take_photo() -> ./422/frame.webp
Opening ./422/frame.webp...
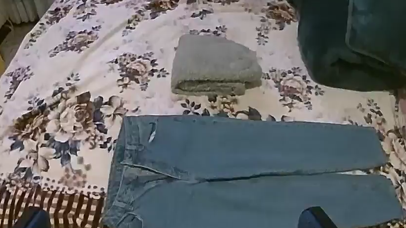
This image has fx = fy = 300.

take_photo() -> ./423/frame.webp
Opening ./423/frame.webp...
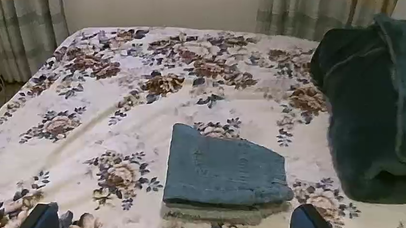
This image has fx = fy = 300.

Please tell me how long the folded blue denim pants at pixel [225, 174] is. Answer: Around 28.9 cm
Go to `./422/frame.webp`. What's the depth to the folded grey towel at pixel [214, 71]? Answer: Around 95.2 cm
